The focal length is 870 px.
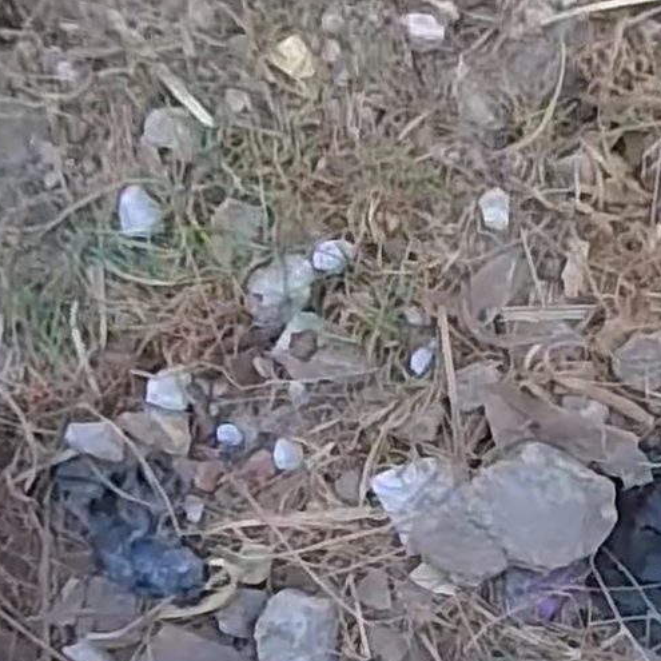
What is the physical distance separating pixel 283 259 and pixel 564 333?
148 mm

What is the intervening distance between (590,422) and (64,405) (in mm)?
283

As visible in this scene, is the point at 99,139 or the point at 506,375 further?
the point at 99,139

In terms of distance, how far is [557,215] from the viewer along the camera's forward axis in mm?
433

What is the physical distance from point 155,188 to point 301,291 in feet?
0.326

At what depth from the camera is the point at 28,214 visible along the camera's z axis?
0.523m

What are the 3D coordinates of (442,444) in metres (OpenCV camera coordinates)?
(0.059, 0.059, 0.448)

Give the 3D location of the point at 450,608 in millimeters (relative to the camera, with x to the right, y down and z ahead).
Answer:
(64, 150, 453)

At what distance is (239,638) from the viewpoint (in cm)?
48.2

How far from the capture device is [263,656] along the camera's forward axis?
1.509 feet

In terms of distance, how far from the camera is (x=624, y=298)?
1.389 feet

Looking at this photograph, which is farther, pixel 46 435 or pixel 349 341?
pixel 46 435

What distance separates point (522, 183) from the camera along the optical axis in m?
0.445

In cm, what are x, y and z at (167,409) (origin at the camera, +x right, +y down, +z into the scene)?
(-8.6, 4.4, 48.8)

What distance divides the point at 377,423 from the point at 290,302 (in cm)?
7.6

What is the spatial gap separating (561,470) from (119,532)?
0.247 m

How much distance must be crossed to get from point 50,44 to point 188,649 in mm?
332

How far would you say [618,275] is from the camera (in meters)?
0.424

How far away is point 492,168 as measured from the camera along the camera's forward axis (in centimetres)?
45.3

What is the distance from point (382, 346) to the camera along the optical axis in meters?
0.449
